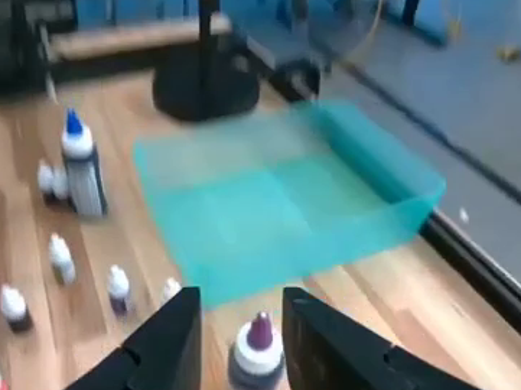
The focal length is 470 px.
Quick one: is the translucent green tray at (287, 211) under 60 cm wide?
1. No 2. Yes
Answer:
2
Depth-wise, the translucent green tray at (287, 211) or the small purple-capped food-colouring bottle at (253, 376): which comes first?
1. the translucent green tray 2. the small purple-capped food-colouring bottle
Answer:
2
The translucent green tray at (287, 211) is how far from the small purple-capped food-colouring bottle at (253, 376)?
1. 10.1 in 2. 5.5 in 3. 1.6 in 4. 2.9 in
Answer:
1
